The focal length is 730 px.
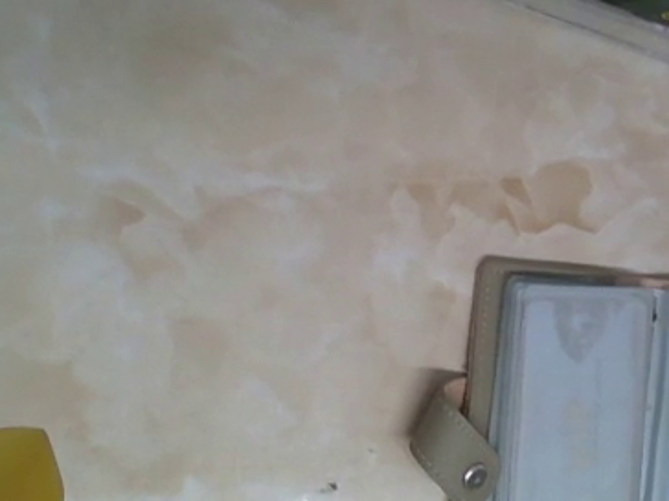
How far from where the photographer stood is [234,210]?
226 millimetres

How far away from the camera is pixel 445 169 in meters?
0.248

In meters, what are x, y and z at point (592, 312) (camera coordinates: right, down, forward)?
(0.095, 0.023, 0.260)

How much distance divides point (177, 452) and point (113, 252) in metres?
0.063

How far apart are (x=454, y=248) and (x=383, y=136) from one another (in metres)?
0.047

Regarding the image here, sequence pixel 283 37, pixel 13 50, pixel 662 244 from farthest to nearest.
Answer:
pixel 662 244, pixel 283 37, pixel 13 50

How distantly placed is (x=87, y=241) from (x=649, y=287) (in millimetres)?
206

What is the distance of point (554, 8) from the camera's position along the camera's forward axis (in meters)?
0.255

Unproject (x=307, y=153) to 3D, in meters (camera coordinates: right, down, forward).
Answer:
(-0.008, -0.031, 0.232)

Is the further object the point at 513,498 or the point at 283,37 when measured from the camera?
the point at 513,498

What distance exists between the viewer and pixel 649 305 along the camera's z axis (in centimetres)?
26.8

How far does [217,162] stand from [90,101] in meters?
0.039

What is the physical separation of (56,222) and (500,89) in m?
0.151

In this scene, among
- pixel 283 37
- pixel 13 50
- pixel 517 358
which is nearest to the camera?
pixel 13 50

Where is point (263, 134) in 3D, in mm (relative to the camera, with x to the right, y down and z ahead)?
(-22, -36, 228)

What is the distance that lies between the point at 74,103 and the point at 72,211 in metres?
0.031

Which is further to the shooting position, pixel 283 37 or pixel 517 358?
pixel 517 358

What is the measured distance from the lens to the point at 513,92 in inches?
9.99

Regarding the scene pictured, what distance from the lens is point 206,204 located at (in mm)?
224

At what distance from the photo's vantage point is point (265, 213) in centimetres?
22.9

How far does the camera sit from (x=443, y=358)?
9.91 inches

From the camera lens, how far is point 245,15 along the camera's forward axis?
223mm
